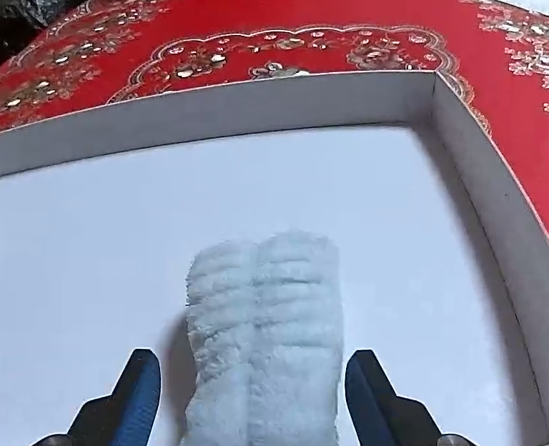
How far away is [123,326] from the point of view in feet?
0.56

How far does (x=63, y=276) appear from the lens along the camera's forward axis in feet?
0.65

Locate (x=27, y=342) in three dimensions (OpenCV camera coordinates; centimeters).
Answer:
(-11.1, 5.3, 17.1)

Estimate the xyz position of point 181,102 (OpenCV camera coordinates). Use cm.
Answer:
(-5.5, -7.3, 25.4)

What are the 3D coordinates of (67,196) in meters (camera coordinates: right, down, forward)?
(-0.125, -0.017, 0.246)

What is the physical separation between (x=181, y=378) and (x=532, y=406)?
12.7cm

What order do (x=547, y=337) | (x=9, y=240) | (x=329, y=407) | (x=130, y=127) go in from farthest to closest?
(x=130, y=127) > (x=9, y=240) > (x=547, y=337) > (x=329, y=407)

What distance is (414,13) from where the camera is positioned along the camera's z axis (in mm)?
416

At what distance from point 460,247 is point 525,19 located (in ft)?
1.27

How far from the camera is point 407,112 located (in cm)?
25.0

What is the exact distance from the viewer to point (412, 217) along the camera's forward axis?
0.20 metres

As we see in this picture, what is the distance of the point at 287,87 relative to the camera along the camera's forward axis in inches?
9.75

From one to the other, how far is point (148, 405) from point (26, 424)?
8.3 cm

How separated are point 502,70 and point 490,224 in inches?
7.74

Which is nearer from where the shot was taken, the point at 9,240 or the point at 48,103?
the point at 9,240

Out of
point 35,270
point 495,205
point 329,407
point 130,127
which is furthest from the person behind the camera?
point 130,127

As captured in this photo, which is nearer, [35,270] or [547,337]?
[547,337]

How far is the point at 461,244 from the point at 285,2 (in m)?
0.41

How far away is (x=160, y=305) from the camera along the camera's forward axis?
0.18 m

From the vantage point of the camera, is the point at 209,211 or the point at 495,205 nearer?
the point at 495,205

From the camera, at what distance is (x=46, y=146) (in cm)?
26.8

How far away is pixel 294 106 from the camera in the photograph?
0.833 feet

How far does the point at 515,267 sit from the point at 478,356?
4.0cm
